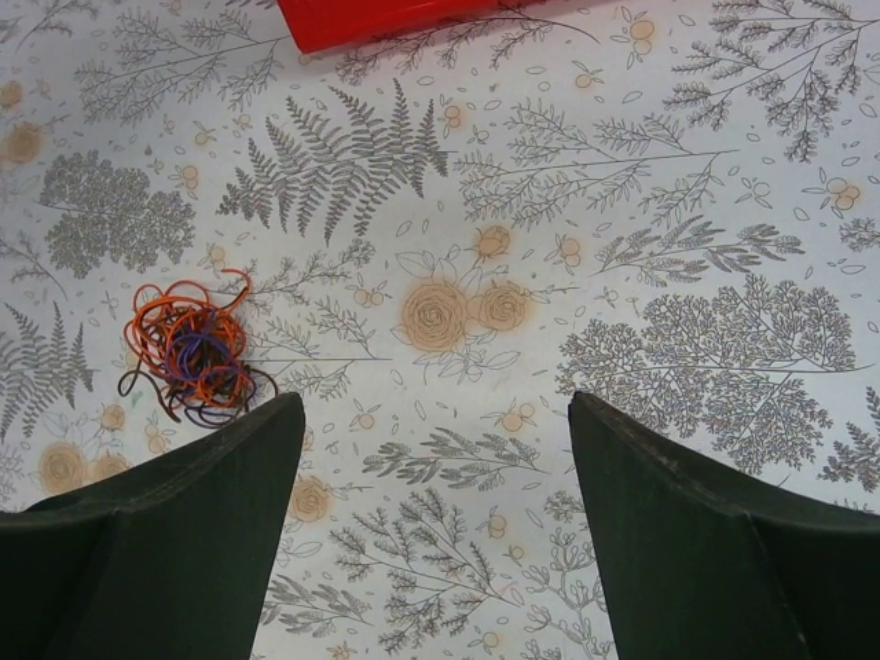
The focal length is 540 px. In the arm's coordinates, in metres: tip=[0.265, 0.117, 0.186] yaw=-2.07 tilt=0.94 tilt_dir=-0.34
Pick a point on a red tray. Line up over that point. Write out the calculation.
Red tray: at (322, 24)
Where the gripper would land: (501, 382)
Error right in the image ≈ -0.098 m
Error up in the image ≈ 0.204 m
Image right, in the arm's axes = (cos(yaw), sin(yaw)) = (cos(-2.07), sin(-2.07)) = (-0.479, -0.878)
Image up, in the arm's axes = (-sin(yaw), cos(yaw)) = (0.878, -0.479)
Move = error right × image right + error up × image up = -0.098 × (-0.479, -0.878) + 0.204 × (0.878, -0.479) = (0.226, -0.012) m
New position = tip + move = (0.265, 0.117) + (0.226, -0.012) = (0.491, 0.105) m
Distance to move = √(0.226² + (-0.012)²) = 0.226 m
Already lined up (within 0.02 m)? 0.226 ≥ 0.02, so no
